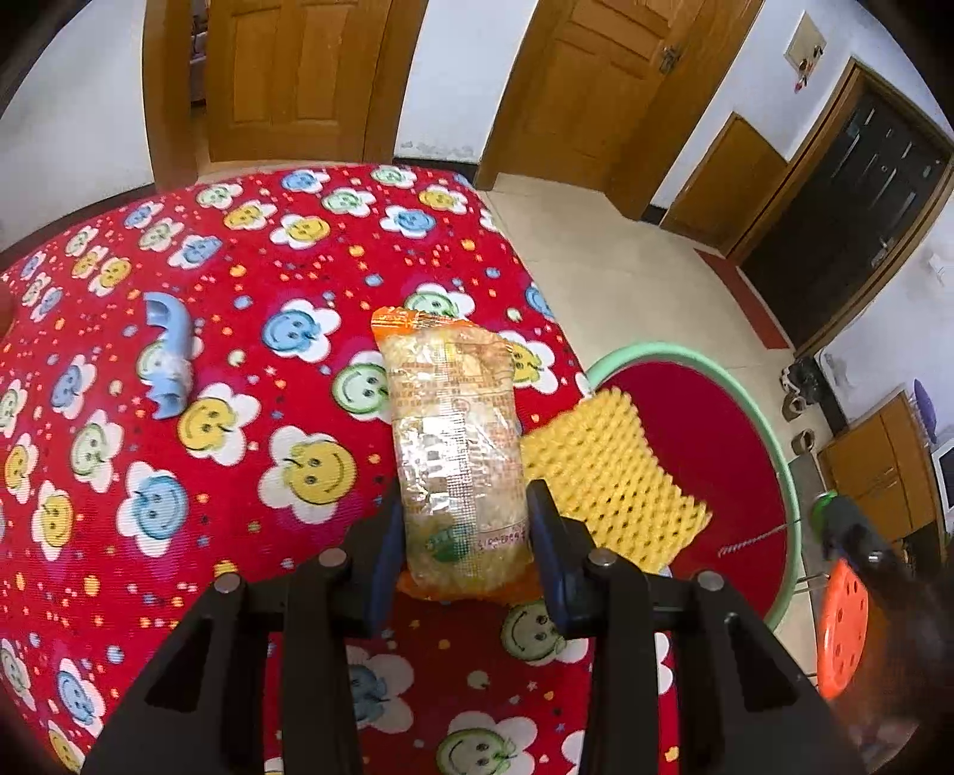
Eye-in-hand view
Query: Would a person carrying the red flowered cloth at (190, 496) over to the snack packet at (455, 426) have to move it toward the right or the left side of the photo?
Options: left | right
Result: right
Query: Does the snack packet at (455, 426) exceed the width that fits between gripper fingers opened to 0.082 metres?
Options: Yes | No
Result: No
